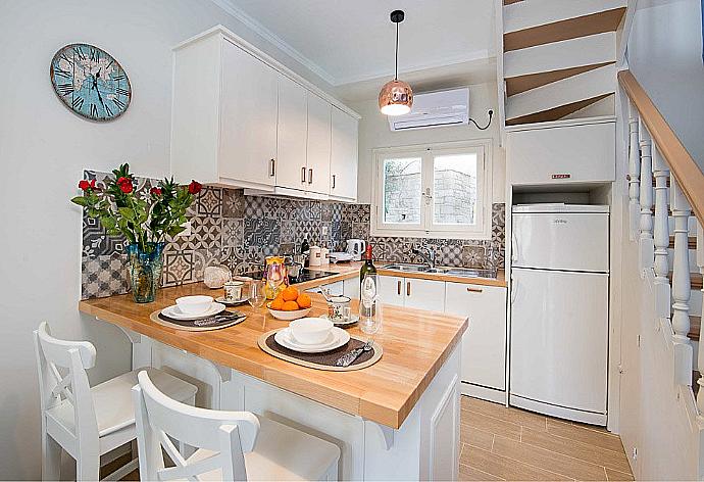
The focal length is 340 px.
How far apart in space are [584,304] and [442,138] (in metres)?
2.00

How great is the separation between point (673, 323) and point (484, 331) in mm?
1465

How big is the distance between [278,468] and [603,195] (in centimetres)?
274

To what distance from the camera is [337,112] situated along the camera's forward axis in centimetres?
309

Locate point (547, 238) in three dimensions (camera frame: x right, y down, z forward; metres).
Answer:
(1.39, -0.02, 2.45)

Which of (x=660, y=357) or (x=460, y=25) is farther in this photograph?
(x=460, y=25)

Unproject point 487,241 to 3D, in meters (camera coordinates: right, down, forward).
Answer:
(1.30, 0.00, 3.31)

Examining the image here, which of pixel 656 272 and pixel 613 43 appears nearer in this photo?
pixel 656 272

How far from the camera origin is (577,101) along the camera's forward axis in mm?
2469

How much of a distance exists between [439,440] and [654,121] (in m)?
1.60

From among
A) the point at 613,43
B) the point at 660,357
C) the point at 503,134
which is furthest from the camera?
the point at 503,134

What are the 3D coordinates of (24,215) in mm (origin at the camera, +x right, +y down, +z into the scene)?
(-1433, -110, 1511)

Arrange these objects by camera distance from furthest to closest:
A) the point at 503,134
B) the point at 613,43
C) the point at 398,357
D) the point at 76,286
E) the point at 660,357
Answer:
the point at 503,134
the point at 613,43
the point at 76,286
the point at 660,357
the point at 398,357

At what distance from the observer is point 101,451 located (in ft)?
3.88

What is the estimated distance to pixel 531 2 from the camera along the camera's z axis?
2.08 metres

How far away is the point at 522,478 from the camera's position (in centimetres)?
183

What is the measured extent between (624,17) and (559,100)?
585 millimetres

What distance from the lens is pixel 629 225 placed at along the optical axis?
1.97 metres

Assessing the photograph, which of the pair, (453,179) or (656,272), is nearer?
(656,272)

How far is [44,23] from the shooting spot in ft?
5.08

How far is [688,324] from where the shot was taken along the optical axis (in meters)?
1.24

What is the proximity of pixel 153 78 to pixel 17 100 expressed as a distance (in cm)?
68

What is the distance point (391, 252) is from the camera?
3.82m
